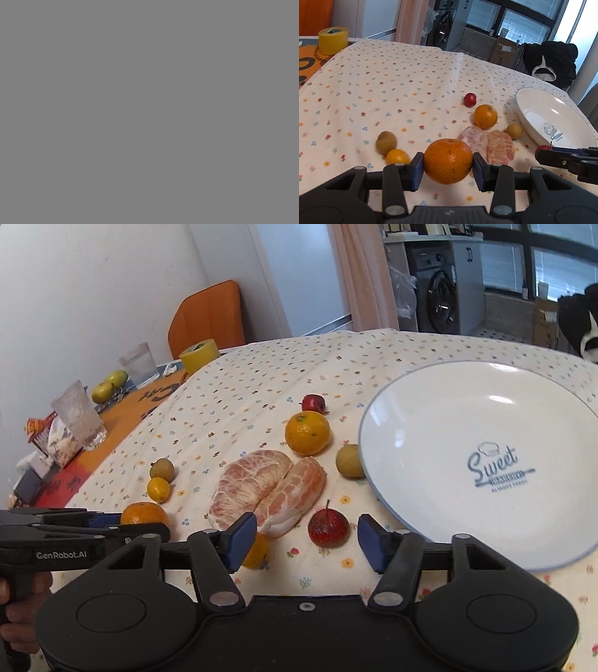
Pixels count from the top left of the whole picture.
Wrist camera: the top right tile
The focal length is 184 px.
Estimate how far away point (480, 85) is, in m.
0.40
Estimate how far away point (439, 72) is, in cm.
39.6
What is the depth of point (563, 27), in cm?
185.1
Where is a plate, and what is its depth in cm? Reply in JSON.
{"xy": [550, 118], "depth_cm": 36.6}
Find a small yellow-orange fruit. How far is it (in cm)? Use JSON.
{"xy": [398, 157], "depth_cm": 18.8}
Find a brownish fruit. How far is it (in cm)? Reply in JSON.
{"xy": [386, 142], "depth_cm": 19.7}
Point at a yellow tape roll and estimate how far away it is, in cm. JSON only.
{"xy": [333, 40], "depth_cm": 34.1}
